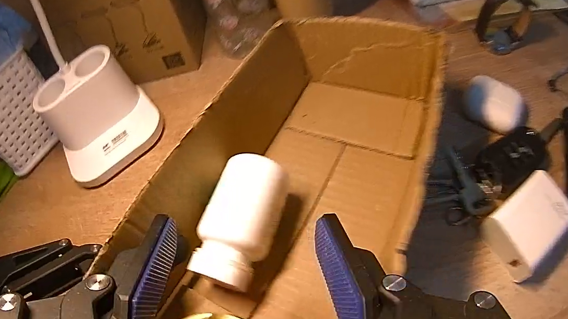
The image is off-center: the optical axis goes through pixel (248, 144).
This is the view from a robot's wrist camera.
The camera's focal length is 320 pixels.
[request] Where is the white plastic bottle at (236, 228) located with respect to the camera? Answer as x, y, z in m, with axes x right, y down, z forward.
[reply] -0.004, 0.051, 0.171
